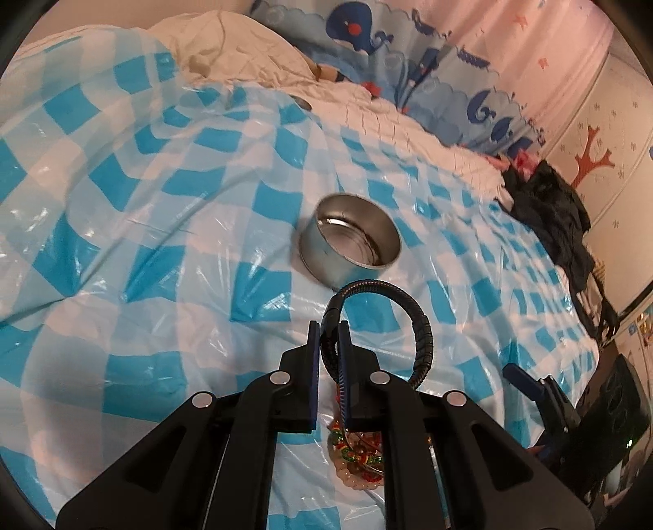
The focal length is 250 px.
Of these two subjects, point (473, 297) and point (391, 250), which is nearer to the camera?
point (391, 250)

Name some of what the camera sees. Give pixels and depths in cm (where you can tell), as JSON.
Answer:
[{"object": "black bracelet", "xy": [423, 326]}, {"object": "tin", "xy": [349, 241], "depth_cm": 28.9}]

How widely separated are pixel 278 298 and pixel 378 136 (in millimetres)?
638

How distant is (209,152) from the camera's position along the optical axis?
0.254m

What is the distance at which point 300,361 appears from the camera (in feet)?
0.299

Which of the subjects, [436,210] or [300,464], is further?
[436,210]

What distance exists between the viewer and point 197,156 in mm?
241

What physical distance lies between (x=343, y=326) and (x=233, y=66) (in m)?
0.792

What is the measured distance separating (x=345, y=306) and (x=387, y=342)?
5.4 centimetres

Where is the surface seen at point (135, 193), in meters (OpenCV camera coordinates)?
(-0.198, -0.076, 0.202)

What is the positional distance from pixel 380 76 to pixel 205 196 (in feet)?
3.300

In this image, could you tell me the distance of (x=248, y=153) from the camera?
0.256 metres

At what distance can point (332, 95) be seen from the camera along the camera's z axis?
69.0 cm

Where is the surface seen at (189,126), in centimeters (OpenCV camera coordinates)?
(-21.9, -22.6, 32.0)

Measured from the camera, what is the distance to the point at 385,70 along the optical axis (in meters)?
0.794

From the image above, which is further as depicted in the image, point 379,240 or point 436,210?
point 436,210

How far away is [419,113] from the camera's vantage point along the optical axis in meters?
0.907

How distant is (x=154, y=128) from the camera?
0.268 m
